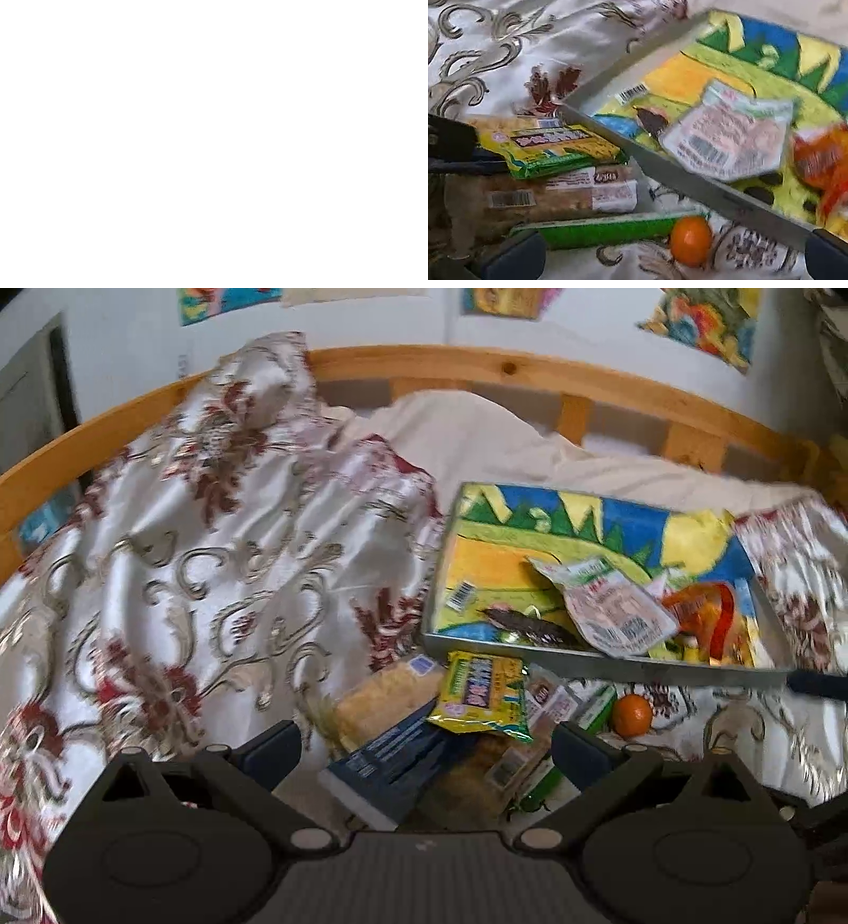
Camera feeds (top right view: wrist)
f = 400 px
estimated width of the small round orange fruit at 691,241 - 2.9 cm
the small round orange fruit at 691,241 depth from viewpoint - 25.4 cm
